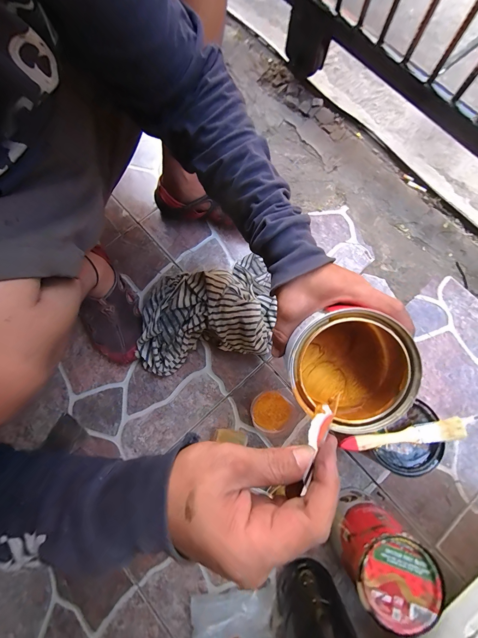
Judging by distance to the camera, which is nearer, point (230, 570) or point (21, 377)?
point (230, 570)

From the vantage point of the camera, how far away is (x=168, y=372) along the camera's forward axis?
0.494 metres

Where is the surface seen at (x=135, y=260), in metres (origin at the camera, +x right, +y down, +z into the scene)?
(-0.219, -0.123, 0.563)

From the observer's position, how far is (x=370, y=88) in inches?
31.94

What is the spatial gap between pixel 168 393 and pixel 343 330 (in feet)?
1.131

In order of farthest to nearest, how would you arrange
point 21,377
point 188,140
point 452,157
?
point 452,157
point 188,140
point 21,377

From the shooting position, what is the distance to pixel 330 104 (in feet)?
2.219

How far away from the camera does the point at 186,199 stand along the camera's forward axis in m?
0.512

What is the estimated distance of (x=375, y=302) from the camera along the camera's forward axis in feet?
0.776

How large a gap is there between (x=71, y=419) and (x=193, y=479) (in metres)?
0.453

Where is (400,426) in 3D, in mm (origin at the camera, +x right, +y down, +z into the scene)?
(215, 144, 355)

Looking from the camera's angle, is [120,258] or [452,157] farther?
[452,157]

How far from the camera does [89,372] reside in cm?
51.4

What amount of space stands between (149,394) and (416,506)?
1.663 ft

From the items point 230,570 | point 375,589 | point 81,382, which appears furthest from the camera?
point 81,382

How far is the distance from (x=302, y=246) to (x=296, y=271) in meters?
0.025

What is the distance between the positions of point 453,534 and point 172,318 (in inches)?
23.45

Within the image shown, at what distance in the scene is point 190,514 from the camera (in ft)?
0.474

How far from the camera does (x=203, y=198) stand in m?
0.505

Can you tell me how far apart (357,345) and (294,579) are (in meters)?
0.389

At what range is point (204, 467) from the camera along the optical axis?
6.31 inches

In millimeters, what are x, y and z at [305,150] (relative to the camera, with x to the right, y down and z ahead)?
(167, -421, 666)
